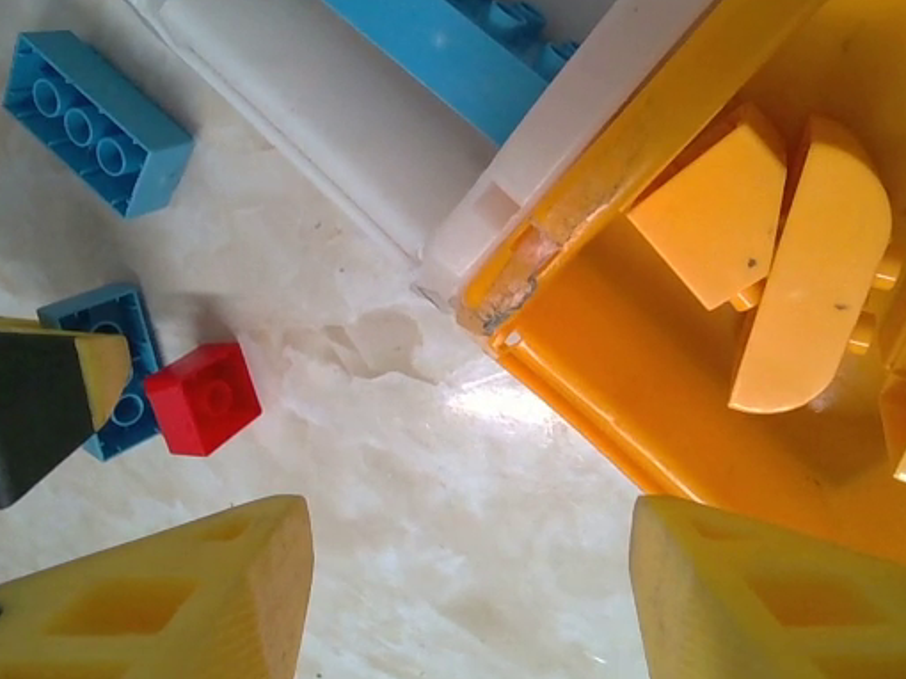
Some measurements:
Input: If the blue brick at (114, 310) were slid left in the camera's view with the gripper held still, would the two get closer?
Output: No
Input: When the blue lego at (70, 98) is dragged toward the photo's centre, which side of it trails, right or left?
Output: Left
